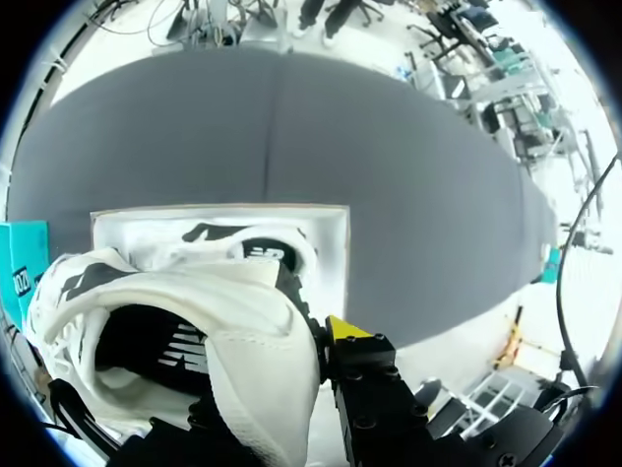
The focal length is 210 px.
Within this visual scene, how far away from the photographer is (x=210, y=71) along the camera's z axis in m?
0.29

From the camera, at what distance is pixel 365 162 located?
1.245ft

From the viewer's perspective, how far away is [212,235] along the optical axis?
24.2 cm

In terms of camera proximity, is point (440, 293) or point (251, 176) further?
point (440, 293)

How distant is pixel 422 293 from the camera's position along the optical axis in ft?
1.43

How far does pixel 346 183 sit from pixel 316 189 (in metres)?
0.06

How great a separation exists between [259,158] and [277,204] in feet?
0.28

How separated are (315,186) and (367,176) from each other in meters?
0.11

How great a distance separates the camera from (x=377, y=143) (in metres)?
0.39

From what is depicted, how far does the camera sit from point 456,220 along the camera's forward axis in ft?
1.51

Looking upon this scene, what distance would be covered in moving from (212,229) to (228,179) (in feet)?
0.35

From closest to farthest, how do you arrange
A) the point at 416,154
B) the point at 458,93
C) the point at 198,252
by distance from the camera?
the point at 198,252
the point at 416,154
the point at 458,93

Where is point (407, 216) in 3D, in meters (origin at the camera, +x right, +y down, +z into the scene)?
(0.208, -0.038, 0.411)

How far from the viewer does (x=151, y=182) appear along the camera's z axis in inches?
10.92

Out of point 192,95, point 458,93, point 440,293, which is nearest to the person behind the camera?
point 192,95

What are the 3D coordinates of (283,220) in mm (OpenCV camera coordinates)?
(-34, -17, 260)

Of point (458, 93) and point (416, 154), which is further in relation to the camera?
point (458, 93)

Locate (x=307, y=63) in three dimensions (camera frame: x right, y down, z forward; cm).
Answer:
(-0.7, -36.9, 34.0)

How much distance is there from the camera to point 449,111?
458 mm

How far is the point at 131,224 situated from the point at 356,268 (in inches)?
16.44

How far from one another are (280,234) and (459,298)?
56.6 cm

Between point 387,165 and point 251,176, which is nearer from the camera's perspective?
point 251,176

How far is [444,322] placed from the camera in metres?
0.47
